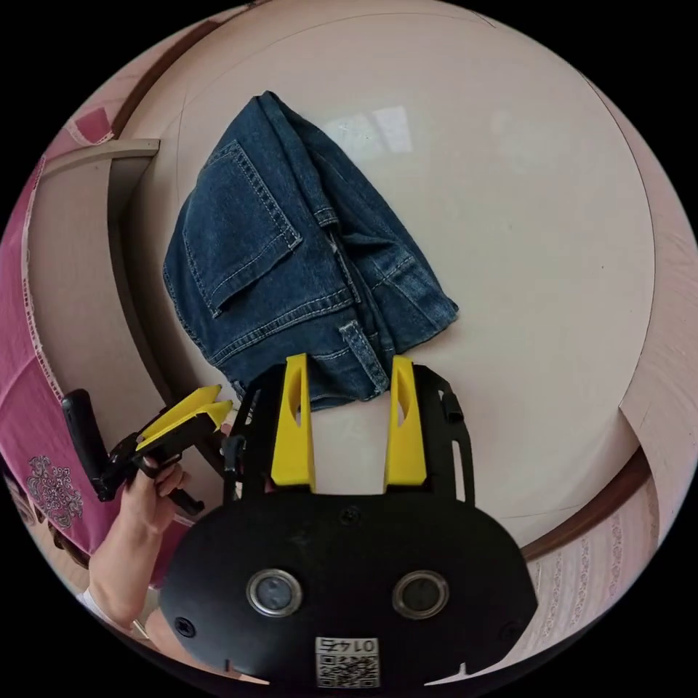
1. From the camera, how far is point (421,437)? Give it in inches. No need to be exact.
~3 inches
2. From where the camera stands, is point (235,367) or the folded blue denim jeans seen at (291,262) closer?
The folded blue denim jeans seen at (291,262)
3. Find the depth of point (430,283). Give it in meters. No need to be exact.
~0.12 meters
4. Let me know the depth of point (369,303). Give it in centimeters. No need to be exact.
~13 centimeters
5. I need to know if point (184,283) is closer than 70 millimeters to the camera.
No
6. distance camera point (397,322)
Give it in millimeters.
~136 millimeters
